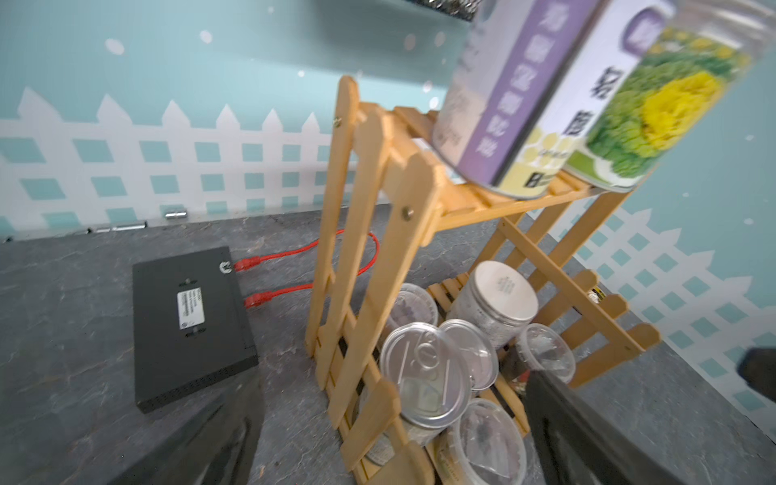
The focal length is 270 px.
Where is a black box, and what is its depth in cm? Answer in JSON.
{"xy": [195, 347], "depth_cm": 27.7}
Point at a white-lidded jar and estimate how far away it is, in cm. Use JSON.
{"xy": [497, 302], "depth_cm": 31.2}
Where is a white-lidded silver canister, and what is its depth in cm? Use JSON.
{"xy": [421, 361], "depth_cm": 21.9}
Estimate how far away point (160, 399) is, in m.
0.25
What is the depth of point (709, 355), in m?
0.55
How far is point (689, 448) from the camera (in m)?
0.39
